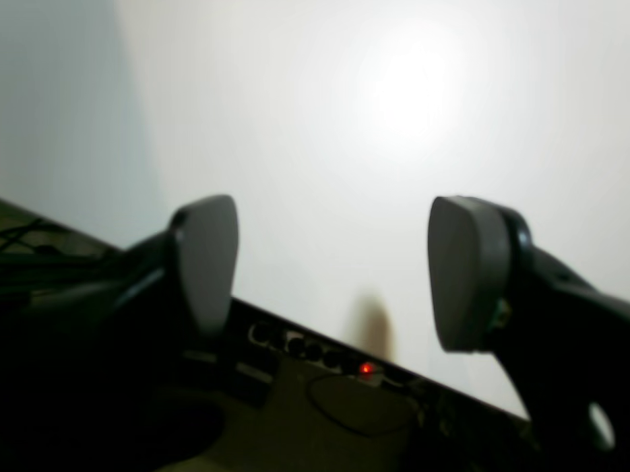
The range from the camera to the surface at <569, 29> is 0.168 meters.
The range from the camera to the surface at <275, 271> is 0.166 meters.
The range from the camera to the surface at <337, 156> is 0.170 meters.
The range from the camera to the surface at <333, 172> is 0.169 meters.
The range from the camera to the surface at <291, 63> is 0.176 meters.
